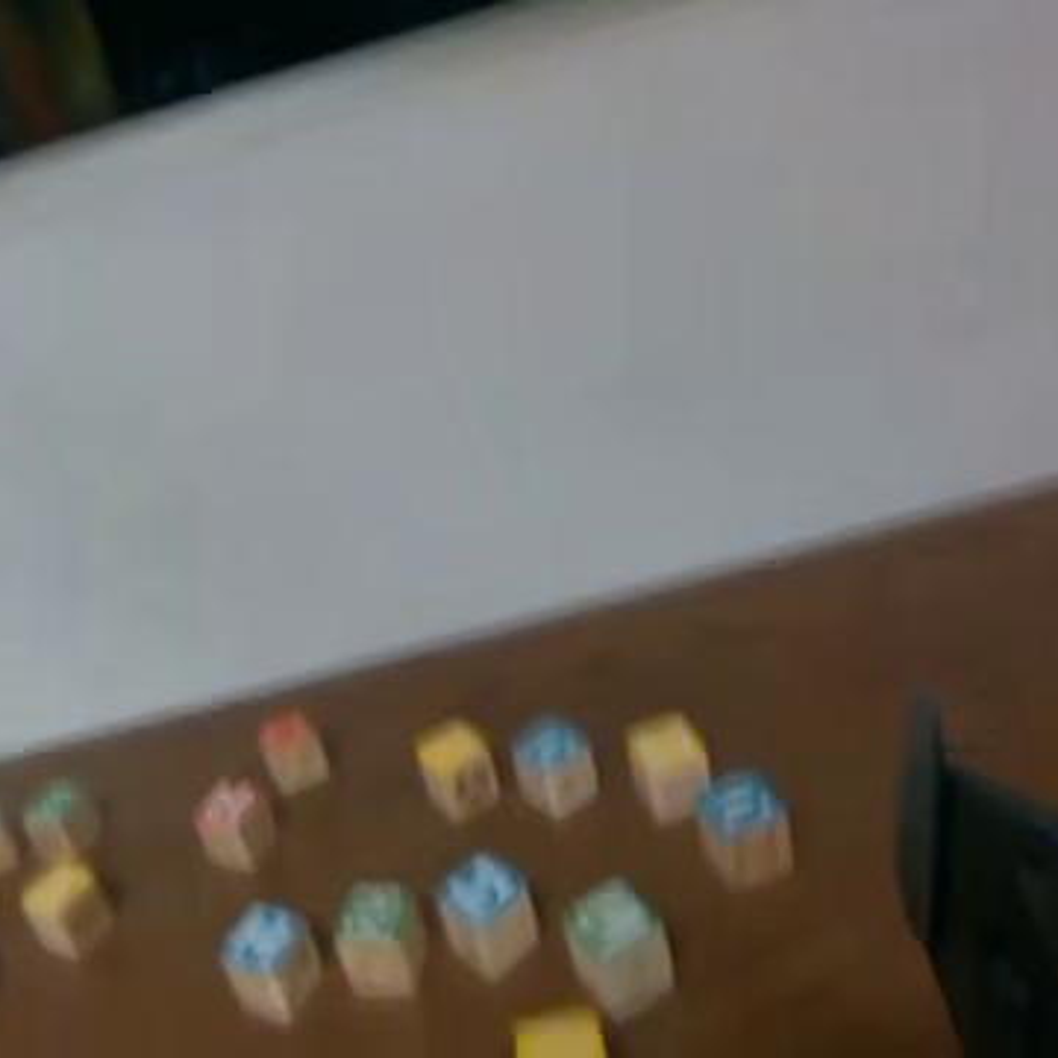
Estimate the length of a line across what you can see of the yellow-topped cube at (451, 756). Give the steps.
True size ≈ 4.8 cm
Edges: (437, 727), (477, 808)
Apparent size = sqrt((477 - 437)^2 + (808 - 727)^2) = 90 px
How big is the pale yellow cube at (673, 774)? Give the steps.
True size ≈ 4.9 cm
Edges: (654, 718), (687, 815)
Apparent size = sqrt((687 - 654)^2 + (815 - 718)^2) = 102 px
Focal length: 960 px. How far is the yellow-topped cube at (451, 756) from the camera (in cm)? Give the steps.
Depth = focal length * true size / apparent size = 960 * 4.8 / 90 = 51.2 cm
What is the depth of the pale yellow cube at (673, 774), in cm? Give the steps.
Depth = focal length * true size / apparent size = 960 * 4.9 / 102 = 46.1 cm
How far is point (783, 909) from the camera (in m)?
0.398
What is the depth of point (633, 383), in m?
0.616
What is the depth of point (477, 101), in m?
0.555
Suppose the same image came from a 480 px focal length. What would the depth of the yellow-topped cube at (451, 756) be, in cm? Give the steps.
Depth = focal length * true size / apparent size = 480 * 4.8 / 90 = 25.6 cm
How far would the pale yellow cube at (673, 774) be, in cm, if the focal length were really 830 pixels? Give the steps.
Depth = focal length * true size / apparent size = 830 * 4.9 / 102 = 39.9 cm
